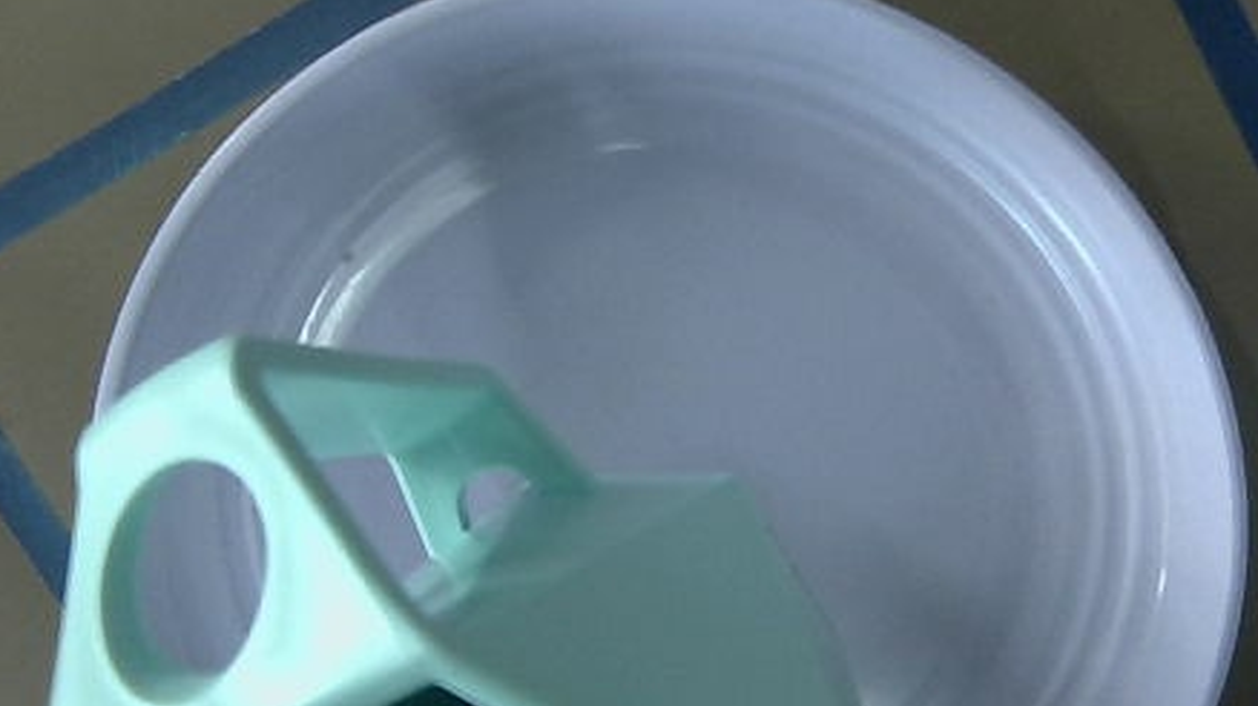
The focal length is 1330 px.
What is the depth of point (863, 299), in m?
0.242
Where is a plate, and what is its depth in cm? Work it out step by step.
Position in the image: (759, 231)
Opposite edges: (284, 88), (1235, 611)
Apparent size = √((1235 − 284)² + (611 − 88)²) = 1085 px
Actual size ≈ 18.1 cm
Distance = focal length × actual size ÷ apparent size = 1330 × 18.1 ÷ 1085 = 22.2 cm
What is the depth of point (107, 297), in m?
0.252
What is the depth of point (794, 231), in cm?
24.0
